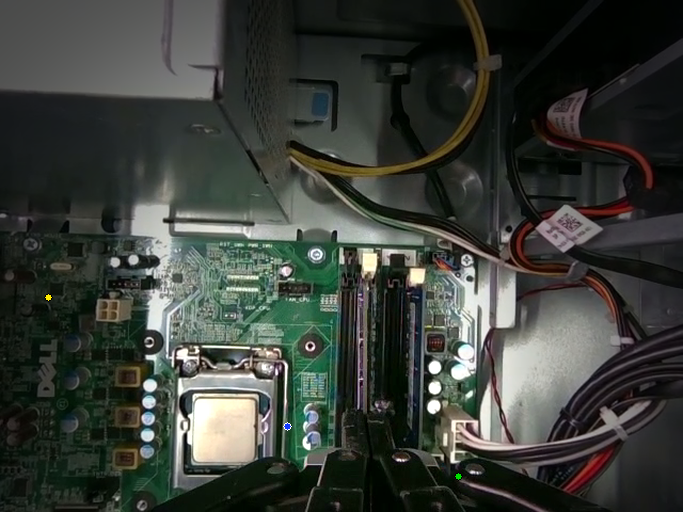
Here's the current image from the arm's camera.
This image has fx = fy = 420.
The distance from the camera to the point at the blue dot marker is 20.0 cm.
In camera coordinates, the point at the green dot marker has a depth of 9.8 cm.
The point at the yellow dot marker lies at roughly 19.6 cm from the camera.
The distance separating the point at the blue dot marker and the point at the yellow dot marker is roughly 12.7 cm.
